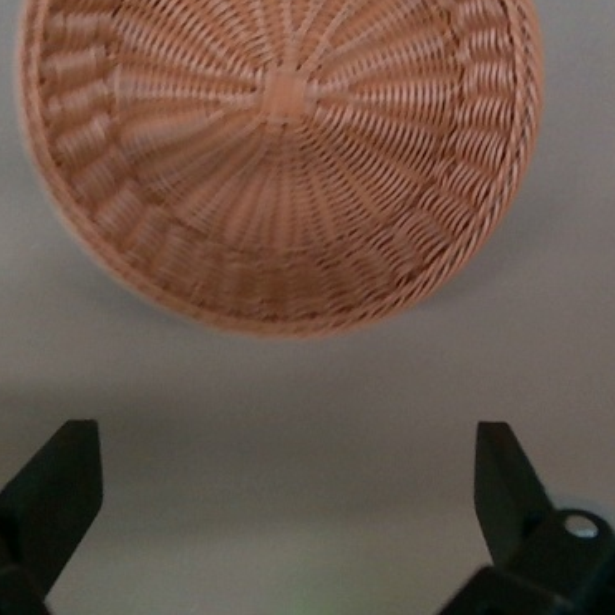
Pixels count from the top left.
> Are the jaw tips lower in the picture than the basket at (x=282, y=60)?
yes
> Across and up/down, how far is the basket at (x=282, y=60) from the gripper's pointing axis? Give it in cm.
2.2 cm to the left; 11.4 cm up
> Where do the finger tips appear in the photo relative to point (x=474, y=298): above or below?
below
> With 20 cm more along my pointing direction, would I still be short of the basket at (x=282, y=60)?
yes
